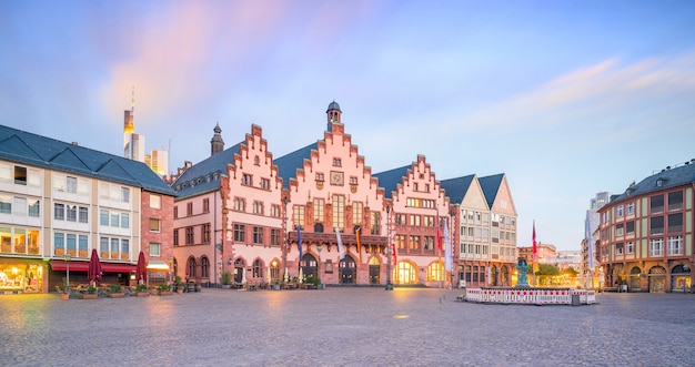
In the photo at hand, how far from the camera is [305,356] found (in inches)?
502

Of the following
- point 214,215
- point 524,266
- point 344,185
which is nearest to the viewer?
point 524,266

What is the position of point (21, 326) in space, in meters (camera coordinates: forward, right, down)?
(18.44, -10.62, 4.67)

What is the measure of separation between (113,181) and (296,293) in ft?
66.6

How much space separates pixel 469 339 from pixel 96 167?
4578 cm

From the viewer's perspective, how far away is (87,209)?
50.2m

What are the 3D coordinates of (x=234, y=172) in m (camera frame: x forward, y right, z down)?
(62.97, -12.55, -1.24)

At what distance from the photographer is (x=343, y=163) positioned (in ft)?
242

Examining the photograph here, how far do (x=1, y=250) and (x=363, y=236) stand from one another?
135 feet

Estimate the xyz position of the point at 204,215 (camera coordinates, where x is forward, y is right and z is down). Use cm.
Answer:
(6438, -1624, 366)

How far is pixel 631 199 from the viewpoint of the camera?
78.2m

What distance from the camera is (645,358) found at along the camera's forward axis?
1283 centimetres

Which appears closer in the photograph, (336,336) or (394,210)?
(336,336)

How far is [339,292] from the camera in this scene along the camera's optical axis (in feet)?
175

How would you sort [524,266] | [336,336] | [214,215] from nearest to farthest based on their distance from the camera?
[336,336] → [524,266] → [214,215]

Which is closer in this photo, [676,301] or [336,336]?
[336,336]

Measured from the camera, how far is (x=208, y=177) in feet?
218

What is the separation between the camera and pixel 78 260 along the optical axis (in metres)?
48.4

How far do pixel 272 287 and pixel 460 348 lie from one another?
44932mm

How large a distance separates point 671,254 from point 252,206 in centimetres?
5143

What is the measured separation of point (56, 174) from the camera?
48031 mm

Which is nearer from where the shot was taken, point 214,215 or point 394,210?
point 214,215

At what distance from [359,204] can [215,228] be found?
20.2 metres
